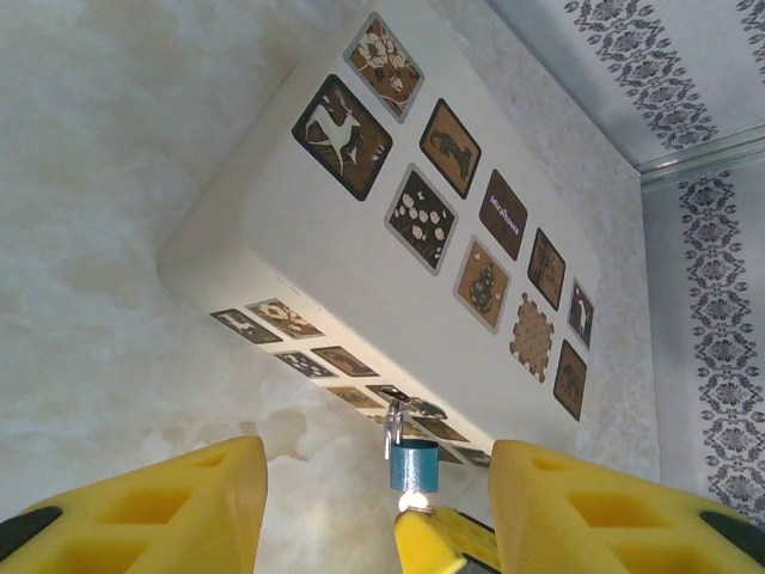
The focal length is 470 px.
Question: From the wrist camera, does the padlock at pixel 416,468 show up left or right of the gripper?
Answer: Going by the photo, right.

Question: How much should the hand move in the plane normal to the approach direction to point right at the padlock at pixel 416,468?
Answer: Go 19 mm right and 110 mm down.

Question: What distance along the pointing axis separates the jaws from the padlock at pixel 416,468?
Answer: Close to 102 mm.

